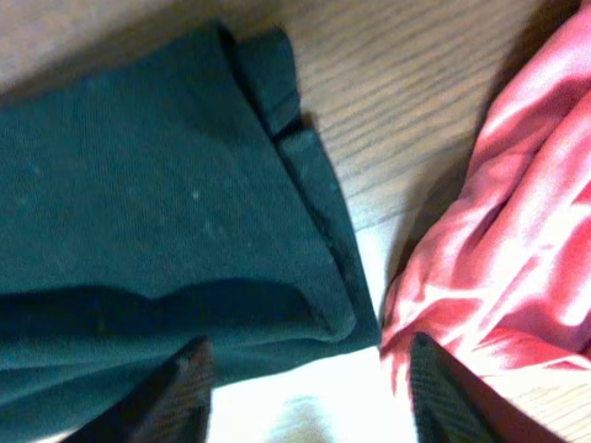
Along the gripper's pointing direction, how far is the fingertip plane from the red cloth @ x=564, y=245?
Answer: Roughly 8.9 centimeters.
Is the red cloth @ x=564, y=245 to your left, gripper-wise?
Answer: No
